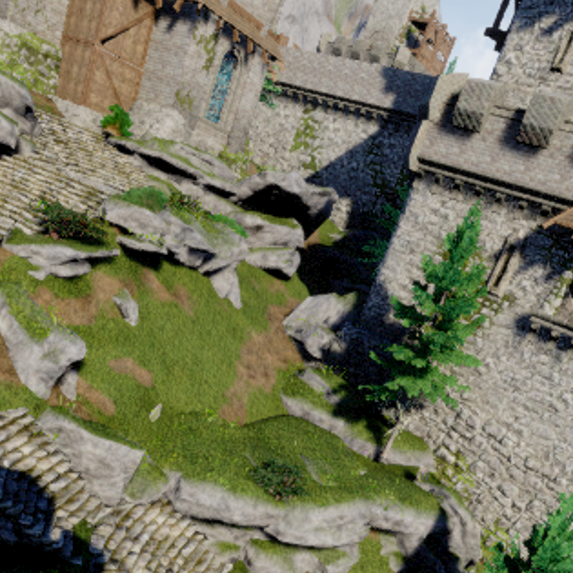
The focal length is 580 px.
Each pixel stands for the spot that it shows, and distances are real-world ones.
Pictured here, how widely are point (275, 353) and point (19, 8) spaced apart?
21.1 metres

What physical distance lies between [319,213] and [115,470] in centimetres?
2363

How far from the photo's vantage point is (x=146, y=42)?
1351 inches

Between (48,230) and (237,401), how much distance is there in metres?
9.60

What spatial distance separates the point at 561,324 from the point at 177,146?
21.0 m

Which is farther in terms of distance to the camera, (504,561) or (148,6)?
(148,6)

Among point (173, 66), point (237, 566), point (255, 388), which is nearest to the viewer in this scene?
point (237, 566)

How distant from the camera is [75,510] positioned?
1550 centimetres

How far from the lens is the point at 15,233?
20970 mm

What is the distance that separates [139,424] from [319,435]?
7.76 m

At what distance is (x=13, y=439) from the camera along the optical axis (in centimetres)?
1552

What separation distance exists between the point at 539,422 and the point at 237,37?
25.1 meters

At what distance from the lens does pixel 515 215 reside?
2538cm

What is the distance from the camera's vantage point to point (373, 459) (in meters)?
24.2

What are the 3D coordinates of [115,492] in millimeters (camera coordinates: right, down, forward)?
(-5121, 6188, 16629)

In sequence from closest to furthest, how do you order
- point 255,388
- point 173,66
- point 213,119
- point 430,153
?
point 255,388 < point 430,153 < point 173,66 < point 213,119

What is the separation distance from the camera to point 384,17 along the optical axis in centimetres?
7225

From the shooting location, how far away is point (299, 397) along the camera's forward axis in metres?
25.6

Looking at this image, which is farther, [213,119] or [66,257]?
[213,119]

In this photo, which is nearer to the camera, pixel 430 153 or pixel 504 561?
pixel 504 561

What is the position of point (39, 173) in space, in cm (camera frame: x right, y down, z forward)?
(-980, -418, 2463)

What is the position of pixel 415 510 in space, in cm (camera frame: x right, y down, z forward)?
(478, 829, 2022)

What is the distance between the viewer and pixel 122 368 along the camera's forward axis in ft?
66.6
